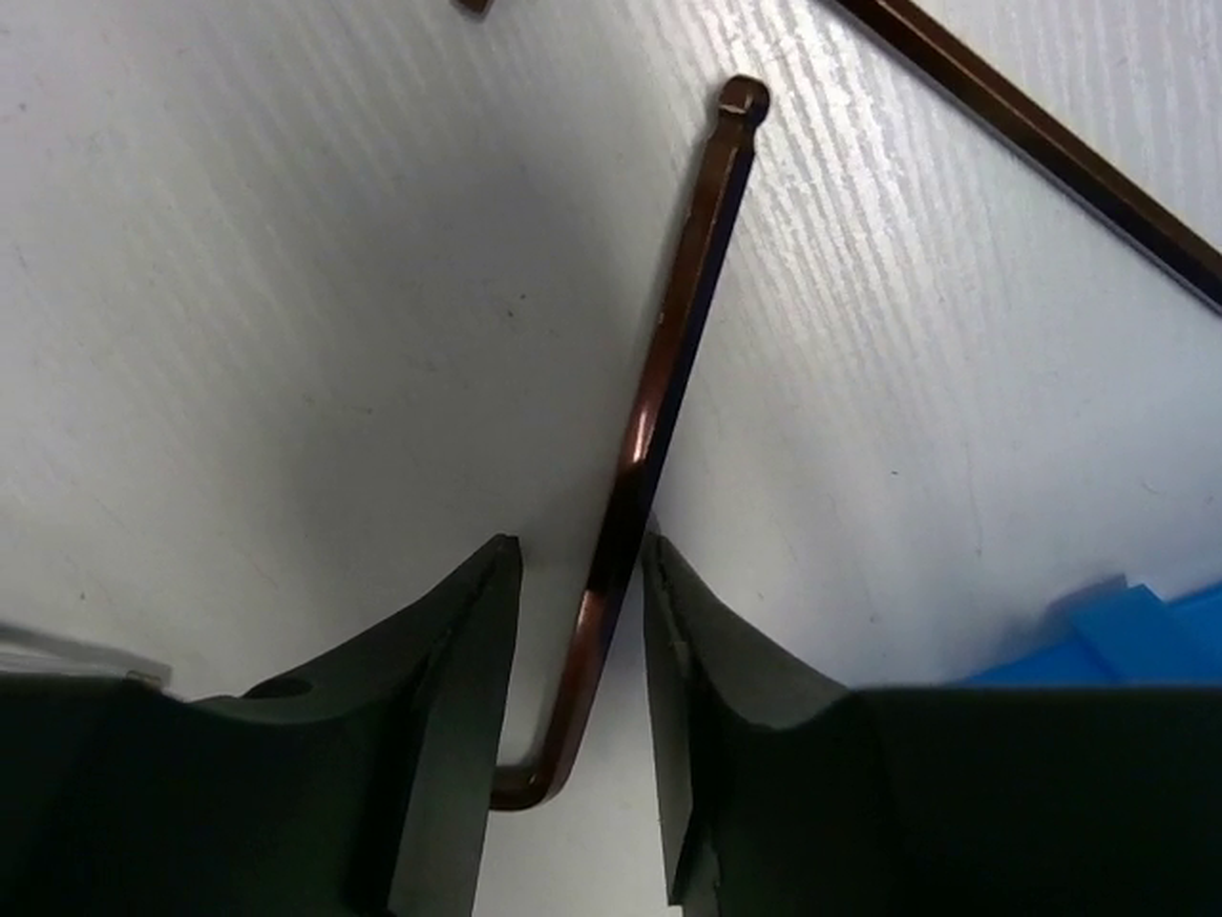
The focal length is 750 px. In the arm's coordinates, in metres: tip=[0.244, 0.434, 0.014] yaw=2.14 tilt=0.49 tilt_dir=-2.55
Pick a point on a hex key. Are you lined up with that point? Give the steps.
Hex key: at (524, 784)
Spot straight below the gripper: (579, 553)
Gap right in the image ≈ -0.014 m
Gap up in the image ≈ -0.061 m
Image right, in the arm's axes = (cos(yaw), sin(yaw)) = (cos(2.14), sin(2.14)) = (-0.539, 0.842)
Image up, in the arm's axes = (-sin(yaw), cos(yaw)) = (-0.842, -0.539)
Move = gap right * image right + gap up * image up = -0.014 * (-0.539, 0.842) + (-0.061) * (-0.842, -0.539) = (0.059, 0.021) m
Target = tip + move = (0.244, 0.434) + (0.059, 0.021) = (0.303, 0.455) m
Distance to move = sqrt(0.059^2 + 0.021^2) = 0.063 m
Lined up (within 0.02 m)? 0.063 >= 0.02, so no
